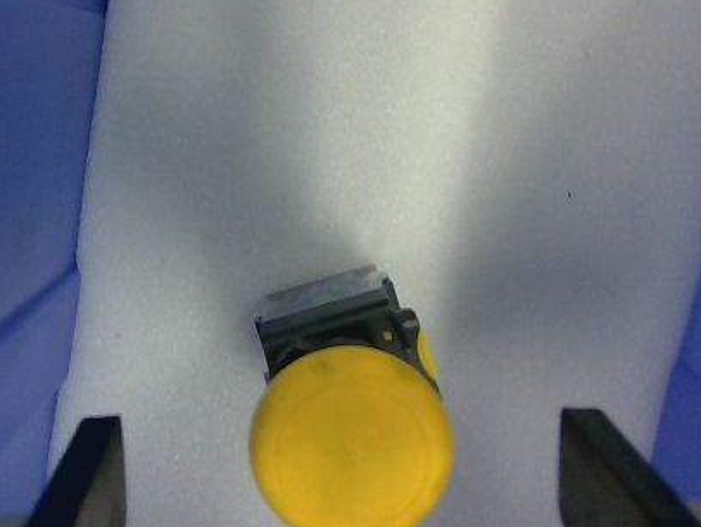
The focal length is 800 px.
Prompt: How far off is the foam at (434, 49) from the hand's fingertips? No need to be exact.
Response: Distance is 0.10 m.

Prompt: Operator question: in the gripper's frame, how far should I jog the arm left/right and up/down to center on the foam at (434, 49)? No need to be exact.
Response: The gripper should go 0.03 m to the right and 0.08 m up.

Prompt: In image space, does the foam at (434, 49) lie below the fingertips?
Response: No.

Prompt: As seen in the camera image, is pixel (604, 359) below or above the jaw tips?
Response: In the camera image, pixel (604, 359) is above the jaw tips.

